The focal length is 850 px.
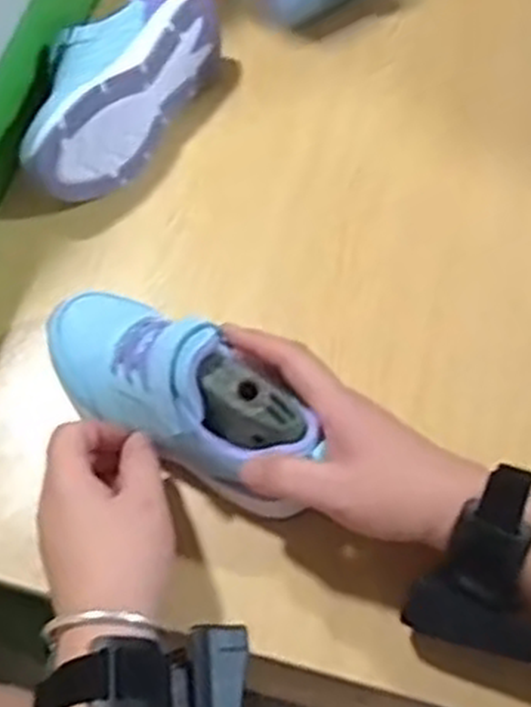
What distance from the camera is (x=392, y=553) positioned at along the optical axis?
1.646 feet

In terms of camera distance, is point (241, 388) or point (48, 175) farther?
point (48, 175)

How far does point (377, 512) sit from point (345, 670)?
100mm

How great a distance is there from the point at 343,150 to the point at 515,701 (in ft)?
1.331

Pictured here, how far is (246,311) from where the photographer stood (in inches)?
23.17

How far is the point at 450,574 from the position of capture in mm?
453

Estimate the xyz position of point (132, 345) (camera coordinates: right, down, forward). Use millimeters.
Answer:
(-80, -5, 508)

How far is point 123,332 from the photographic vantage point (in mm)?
530

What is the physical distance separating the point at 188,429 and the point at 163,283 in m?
0.156

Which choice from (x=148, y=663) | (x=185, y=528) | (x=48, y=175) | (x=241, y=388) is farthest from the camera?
(x=48, y=175)

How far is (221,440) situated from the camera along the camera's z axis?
0.479 metres

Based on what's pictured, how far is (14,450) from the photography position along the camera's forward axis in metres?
0.551

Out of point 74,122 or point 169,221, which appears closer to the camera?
point 74,122

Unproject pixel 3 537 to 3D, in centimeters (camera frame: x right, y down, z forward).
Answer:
(-16.2, 11.3, 52.7)

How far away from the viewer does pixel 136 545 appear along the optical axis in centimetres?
43.7

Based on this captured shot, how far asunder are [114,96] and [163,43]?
60mm

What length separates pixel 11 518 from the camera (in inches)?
20.99

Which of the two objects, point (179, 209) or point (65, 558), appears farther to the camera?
point (179, 209)

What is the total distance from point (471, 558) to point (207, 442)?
0.500ft

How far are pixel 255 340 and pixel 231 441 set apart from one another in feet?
0.191

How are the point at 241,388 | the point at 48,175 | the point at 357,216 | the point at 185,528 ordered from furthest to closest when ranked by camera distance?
1. the point at 357,216
2. the point at 48,175
3. the point at 185,528
4. the point at 241,388

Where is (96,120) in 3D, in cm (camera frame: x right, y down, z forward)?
(-11.6, -16.0, 57.9)

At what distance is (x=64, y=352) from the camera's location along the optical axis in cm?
53.2
